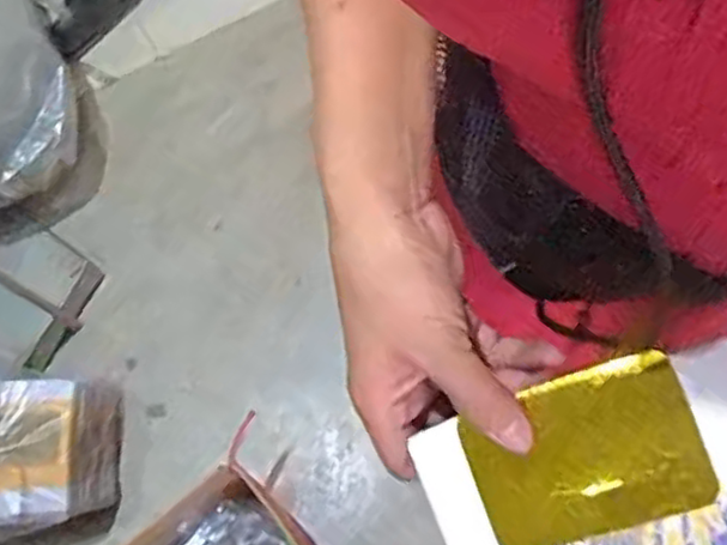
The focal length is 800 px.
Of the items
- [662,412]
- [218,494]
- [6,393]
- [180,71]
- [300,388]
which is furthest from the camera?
[180,71]

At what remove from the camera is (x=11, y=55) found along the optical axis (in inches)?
50.10

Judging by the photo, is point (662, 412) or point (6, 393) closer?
point (662, 412)

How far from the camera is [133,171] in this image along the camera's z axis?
4.721 ft

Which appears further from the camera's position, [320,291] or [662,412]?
[320,291]

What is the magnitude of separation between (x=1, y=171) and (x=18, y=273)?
0.561 feet

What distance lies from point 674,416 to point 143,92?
1.346m

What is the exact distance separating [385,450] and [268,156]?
44.87 inches

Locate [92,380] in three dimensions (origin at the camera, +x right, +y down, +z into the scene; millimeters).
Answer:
(-436, 173, 1291)

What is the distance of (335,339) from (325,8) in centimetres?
97.4

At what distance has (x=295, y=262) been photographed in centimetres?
137.5

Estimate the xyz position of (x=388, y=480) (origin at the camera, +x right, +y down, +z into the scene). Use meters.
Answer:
(0.037, 0.307, 1.185)

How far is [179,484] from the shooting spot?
4.120 ft

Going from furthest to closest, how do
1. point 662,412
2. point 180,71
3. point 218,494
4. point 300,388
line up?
point 180,71 → point 300,388 → point 218,494 → point 662,412

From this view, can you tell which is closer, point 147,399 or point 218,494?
point 218,494

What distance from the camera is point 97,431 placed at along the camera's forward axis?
3.776ft

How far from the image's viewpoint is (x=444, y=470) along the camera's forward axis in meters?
0.354

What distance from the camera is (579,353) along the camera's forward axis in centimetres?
50.9

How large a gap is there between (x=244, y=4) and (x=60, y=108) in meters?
0.448

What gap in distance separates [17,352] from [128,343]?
0.171 m

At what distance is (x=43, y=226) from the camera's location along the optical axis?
138.5 cm

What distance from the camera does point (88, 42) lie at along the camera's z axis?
4.963 feet

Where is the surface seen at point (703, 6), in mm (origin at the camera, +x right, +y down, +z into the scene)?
(75, -59, 176)
